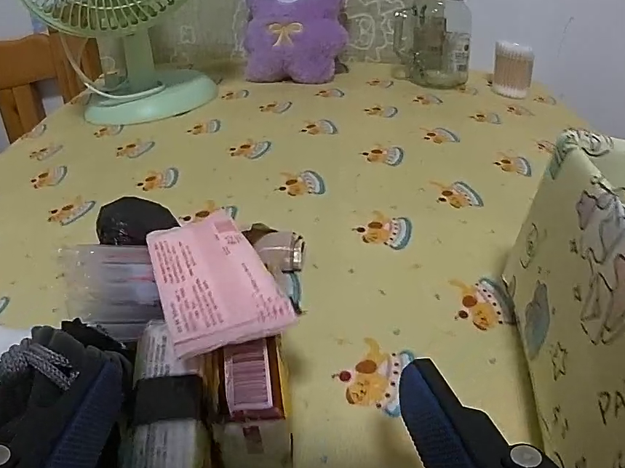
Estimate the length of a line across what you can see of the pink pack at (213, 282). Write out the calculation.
Real size ≈ 3.8 cm
Opposite edges: (160, 300), (265, 266)
Size in the image = sqrt((265 - 160)^2 + (300 - 266)^2) = 110 px
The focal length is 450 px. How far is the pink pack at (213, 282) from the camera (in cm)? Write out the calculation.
Distance from the camera = focal length * real size / size in the image = 450 * 3.8 / 110 = 15.5 cm
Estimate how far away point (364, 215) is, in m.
0.295
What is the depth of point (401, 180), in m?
0.329
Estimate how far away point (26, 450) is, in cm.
7.2
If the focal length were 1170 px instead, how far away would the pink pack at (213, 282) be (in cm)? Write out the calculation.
Distance from the camera = focal length * real size / size in the image = 1170 * 3.8 / 110 = 40.4 cm
